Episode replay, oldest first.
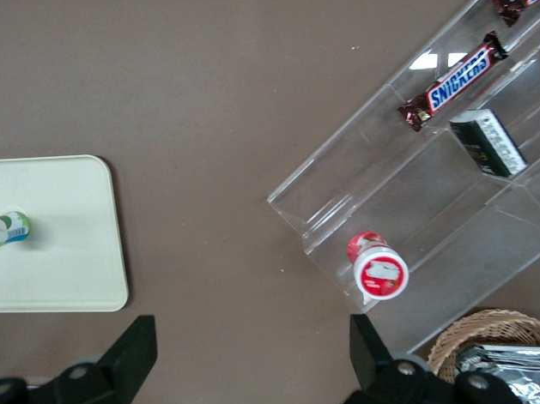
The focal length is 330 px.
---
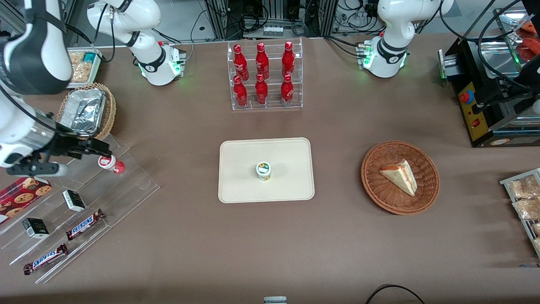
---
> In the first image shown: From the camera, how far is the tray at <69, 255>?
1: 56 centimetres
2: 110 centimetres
1: 56 centimetres
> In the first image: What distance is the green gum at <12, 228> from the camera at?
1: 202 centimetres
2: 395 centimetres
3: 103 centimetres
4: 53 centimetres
4: 53 centimetres
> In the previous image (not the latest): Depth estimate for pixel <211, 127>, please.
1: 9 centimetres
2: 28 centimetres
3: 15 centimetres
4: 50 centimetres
4: 50 centimetres
